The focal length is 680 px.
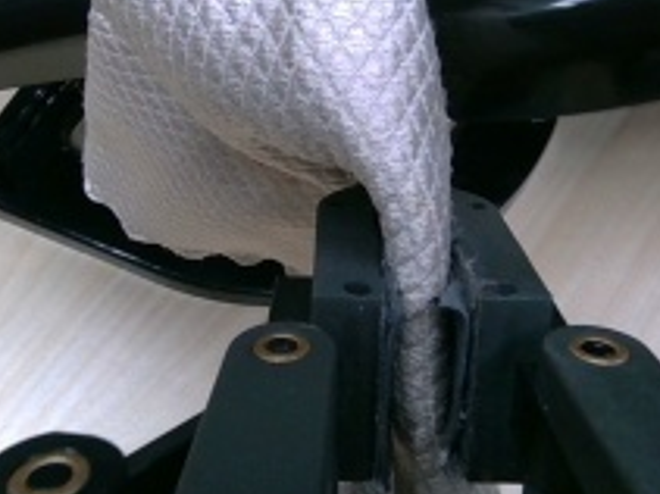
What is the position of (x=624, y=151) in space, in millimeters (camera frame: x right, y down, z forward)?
(141, -46, 319)

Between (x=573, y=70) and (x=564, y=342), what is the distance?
0.061 metres

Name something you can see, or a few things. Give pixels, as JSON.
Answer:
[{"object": "cloth", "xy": [292, 67]}]

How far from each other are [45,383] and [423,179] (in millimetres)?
232

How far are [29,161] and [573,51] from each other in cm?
25.9

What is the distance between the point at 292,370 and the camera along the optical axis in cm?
6.9

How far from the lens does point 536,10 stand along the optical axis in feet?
0.360

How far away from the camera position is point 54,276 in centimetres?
29.1

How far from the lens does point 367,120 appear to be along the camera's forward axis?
8.3 cm

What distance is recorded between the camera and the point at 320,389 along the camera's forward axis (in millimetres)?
66

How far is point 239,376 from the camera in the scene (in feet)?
0.223

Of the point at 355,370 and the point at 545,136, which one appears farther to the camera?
the point at 545,136

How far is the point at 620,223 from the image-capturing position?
0.304 meters

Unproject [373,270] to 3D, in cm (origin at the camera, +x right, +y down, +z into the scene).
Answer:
(0.5, 0.3, 8.3)

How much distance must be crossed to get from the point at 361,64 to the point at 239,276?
0.680ft

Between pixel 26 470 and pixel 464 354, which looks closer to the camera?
pixel 26 470

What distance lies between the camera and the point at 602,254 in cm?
29.7

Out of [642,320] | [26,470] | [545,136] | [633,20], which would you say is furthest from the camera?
[545,136]
